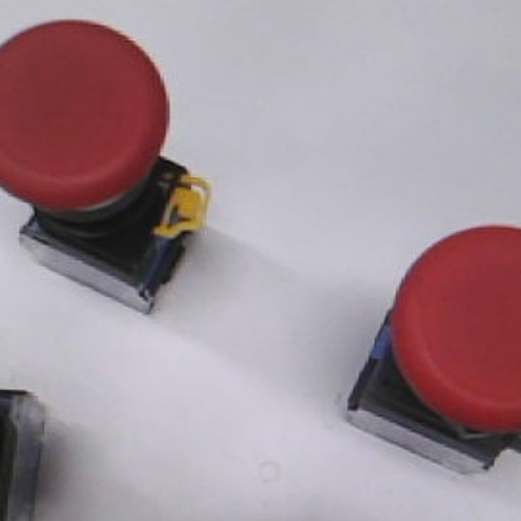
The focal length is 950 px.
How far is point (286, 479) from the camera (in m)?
0.241
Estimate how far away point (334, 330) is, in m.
0.249
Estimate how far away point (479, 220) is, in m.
0.256
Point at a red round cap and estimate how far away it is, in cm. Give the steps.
Location: (68, 103)
Endpoints: (67, 22), (67, 209)
Apparent size = 209 - 22 = 187 px
Real size ≈ 3.8 cm
Distance from the camera = focal length * real size / apparent size = 950 * 3.8 / 187 = 19.3 cm
